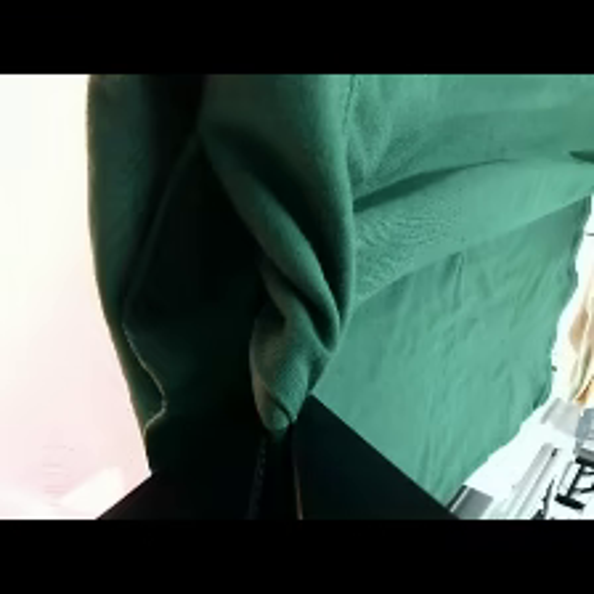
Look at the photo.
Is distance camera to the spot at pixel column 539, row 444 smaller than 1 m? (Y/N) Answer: Y
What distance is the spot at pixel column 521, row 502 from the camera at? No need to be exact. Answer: around 0.79 m
